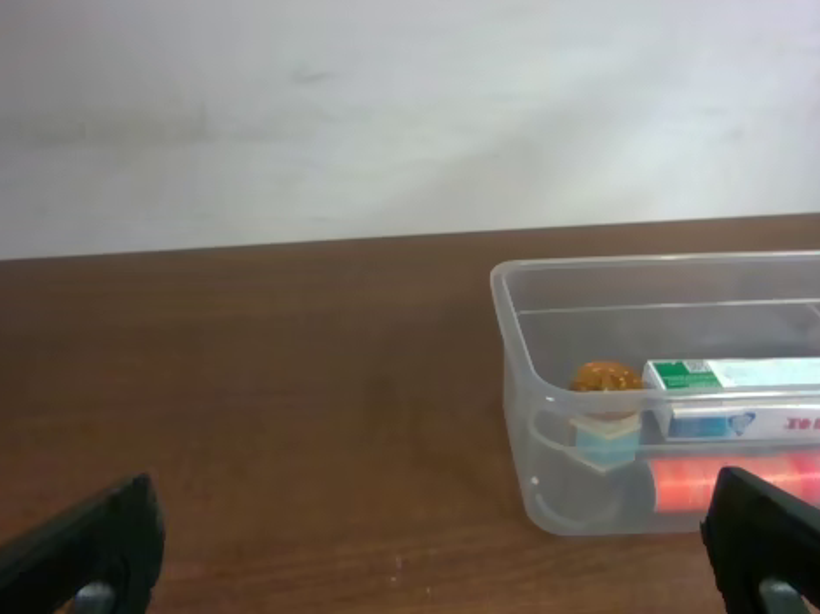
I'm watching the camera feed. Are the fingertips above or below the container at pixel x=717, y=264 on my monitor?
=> below
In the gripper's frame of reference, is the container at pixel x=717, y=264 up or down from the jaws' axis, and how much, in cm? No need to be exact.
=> 6 centimeters down
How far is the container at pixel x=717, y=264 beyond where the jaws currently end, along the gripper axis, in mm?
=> 254 millimeters
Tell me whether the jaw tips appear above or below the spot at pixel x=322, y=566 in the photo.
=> above
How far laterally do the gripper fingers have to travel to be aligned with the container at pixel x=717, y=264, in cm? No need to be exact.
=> 17 centimeters right
